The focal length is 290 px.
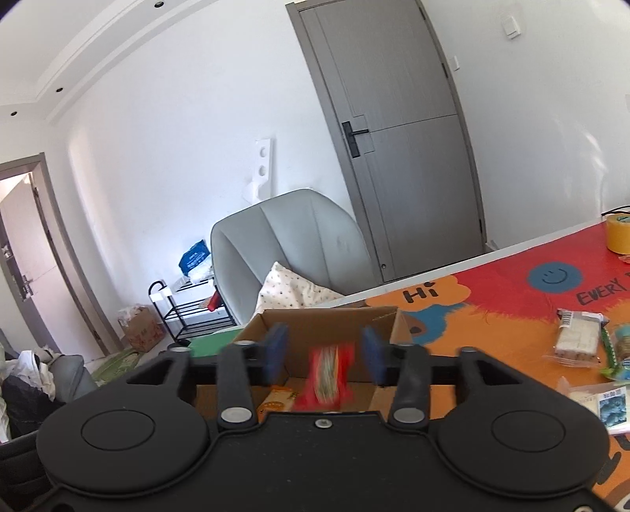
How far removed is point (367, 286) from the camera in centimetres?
90.8

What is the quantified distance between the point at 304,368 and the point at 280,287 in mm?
523

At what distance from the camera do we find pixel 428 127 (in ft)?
5.35

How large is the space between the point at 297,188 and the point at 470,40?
1.37m

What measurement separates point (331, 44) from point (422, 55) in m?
0.57

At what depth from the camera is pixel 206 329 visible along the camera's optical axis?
211.0cm

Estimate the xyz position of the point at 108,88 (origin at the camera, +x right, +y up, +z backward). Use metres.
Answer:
(-1.726, 1.375, -1.570)

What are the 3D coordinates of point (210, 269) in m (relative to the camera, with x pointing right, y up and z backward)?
(-0.763, -0.069, -1.873)

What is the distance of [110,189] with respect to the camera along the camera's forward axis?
1876 mm

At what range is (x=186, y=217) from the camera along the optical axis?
1.93m

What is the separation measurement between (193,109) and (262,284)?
59.82 inches

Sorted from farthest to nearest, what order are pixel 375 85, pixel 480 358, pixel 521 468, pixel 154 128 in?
1. pixel 154 128
2. pixel 375 85
3. pixel 480 358
4. pixel 521 468

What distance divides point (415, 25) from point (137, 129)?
2.07 meters

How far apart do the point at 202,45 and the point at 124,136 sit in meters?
0.90

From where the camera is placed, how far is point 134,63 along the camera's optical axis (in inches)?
59.34

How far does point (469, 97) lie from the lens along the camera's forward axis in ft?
4.55

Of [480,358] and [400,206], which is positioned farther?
[400,206]

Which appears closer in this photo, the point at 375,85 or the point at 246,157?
the point at 375,85

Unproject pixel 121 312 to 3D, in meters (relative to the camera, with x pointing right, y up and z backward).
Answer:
(-1.813, -0.473, -2.147)

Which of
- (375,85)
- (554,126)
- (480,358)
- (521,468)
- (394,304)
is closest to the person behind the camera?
(521,468)

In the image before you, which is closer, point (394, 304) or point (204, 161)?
point (394, 304)

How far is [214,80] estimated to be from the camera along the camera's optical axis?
5.178ft

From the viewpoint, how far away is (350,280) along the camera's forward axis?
91.7cm
